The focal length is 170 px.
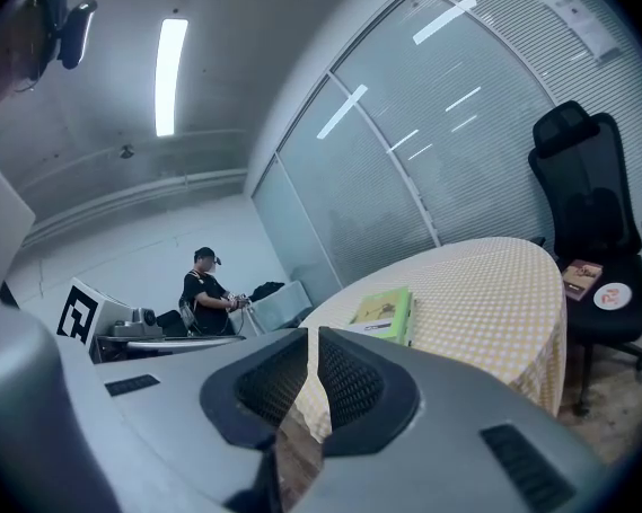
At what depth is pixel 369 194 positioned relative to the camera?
4.252 feet

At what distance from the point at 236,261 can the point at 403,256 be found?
2.30 metres

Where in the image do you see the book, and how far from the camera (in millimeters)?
[385,315], 417 millimeters

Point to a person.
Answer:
(208,285)

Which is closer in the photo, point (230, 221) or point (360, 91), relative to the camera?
point (360, 91)

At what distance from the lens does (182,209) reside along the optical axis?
85.91 inches

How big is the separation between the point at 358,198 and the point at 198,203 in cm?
252.7

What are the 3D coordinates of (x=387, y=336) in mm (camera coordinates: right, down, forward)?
(142, 171, 337)

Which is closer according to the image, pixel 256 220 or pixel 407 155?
pixel 407 155

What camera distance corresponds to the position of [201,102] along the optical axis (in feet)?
4.71

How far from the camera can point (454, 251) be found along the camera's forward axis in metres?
0.71

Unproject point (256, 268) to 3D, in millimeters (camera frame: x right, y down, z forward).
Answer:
(-1016, 204, 2601)

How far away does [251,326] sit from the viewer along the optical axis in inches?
77.77

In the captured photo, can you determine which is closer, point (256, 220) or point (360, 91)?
point (360, 91)

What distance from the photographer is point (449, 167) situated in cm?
84.1

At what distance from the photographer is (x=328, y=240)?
1799 mm

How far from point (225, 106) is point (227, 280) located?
2564 mm

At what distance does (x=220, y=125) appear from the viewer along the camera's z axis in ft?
6.38

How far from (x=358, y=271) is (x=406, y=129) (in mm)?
1264
